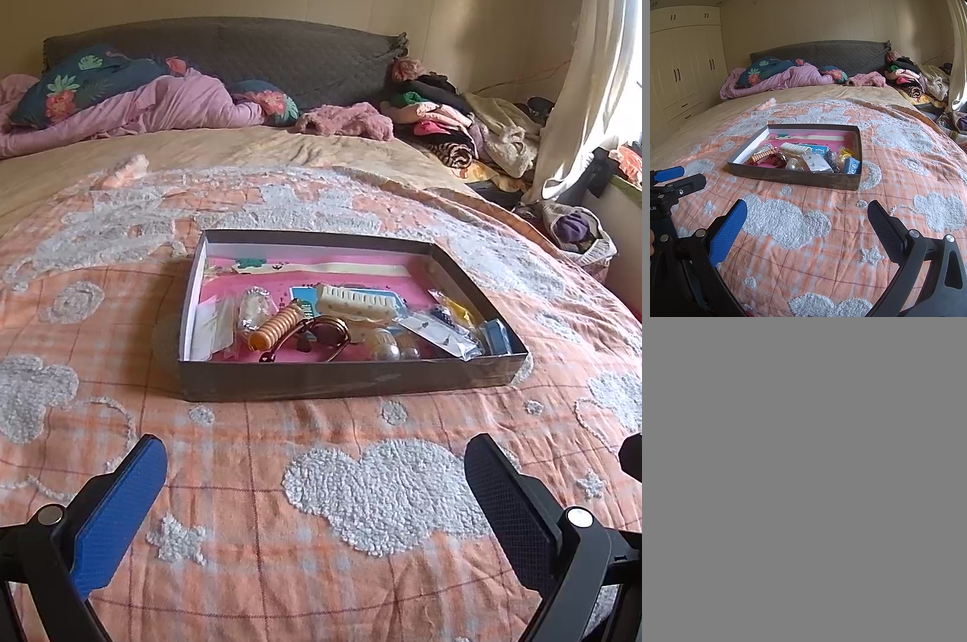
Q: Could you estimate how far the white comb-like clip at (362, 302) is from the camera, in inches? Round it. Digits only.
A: 13
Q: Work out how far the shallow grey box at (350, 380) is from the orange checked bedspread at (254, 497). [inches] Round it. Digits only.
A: 4
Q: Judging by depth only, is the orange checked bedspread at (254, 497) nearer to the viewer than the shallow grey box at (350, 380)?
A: yes
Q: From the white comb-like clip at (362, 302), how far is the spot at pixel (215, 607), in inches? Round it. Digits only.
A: 10
